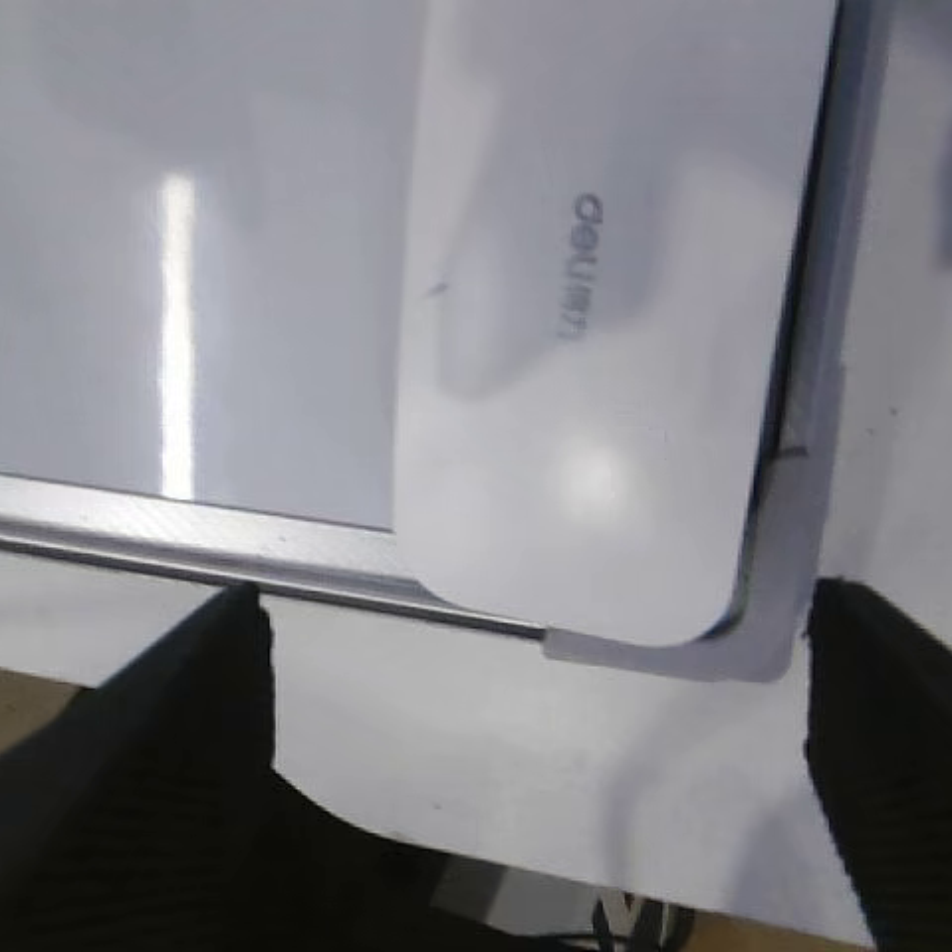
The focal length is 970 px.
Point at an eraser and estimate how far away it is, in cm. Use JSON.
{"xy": [599, 298], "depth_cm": 15.7}
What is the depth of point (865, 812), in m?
0.10
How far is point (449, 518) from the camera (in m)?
0.18
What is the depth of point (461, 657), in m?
0.23
